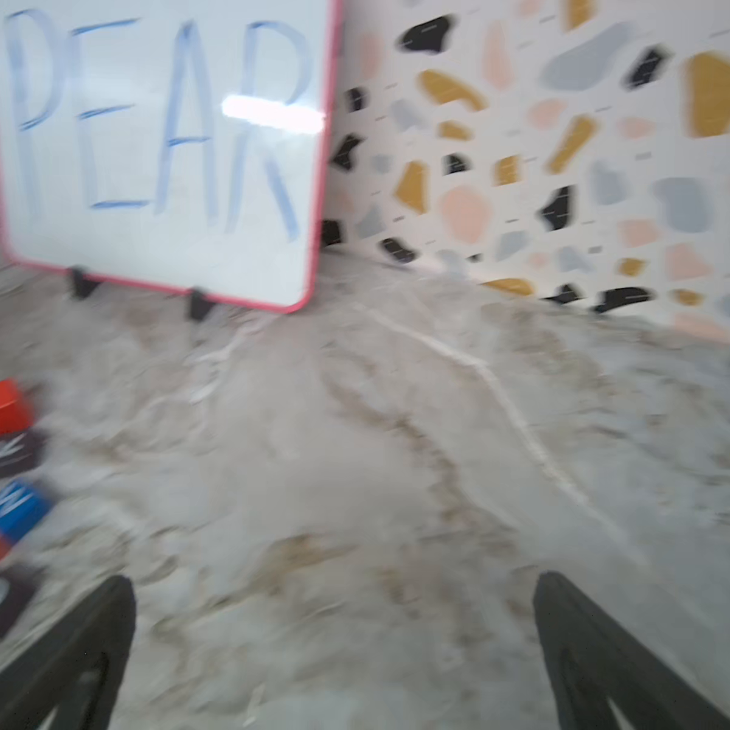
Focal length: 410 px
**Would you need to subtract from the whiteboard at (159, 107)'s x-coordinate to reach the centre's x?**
No.

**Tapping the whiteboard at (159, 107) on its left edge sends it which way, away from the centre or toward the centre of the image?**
Toward the centre.

